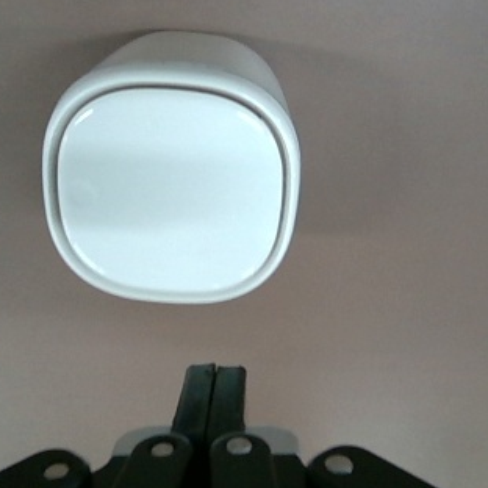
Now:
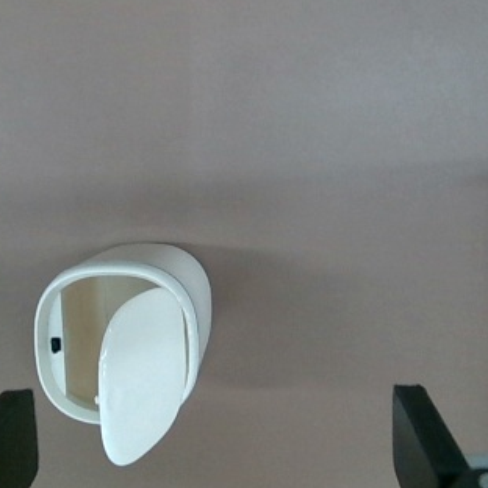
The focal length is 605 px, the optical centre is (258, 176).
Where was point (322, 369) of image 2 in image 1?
[411, 218]
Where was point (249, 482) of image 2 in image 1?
[297, 338]
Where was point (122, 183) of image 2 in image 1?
out of view
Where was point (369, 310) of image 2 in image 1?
[487, 149]
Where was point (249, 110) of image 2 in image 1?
out of view
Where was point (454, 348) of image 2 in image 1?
out of view
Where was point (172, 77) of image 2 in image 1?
out of view
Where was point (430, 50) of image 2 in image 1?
out of view
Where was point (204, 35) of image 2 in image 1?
out of view
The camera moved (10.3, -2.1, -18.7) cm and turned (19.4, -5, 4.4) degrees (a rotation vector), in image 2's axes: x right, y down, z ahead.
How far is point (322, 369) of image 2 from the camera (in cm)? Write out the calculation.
Match in image 1: (411, 218)
Lens distortion: small
Without the rotation = (411, 218) rotated by (-19.4, 5, -4.4) degrees = (496, 426)
Disparity in x = 496 - 322 = 174 px
Pixels from centre = 496 - 258 = 238 px
Depth = (focal length * move right - pixels from centre * move ahead) / disparity = (605 * 10.3 - 238 * (-18.7)) / 174 = (6231.5 - (-4450.6)) / 174 = 10682.1 / 174 = 61.4 cm
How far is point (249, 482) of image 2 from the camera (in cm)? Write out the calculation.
Match in image 1: (297, 338)
Lens distortion: small
Without the rotation = (297, 338) rotated by (-19.4, 5, -4.4) degrees = (386, 587)
Disparity in x = 386 - 249 = 137 px
Pixels from centre = 386 - 258 = 128 px
Depth = (focal length * move right - pixels from centre * move ahead) / disparity = (605 * 10.3 - 128 * (-18.7)) / 137 = (6231.5 - (-2393.6)) / 137 = 8625.1 / 137 = 63.0 cm
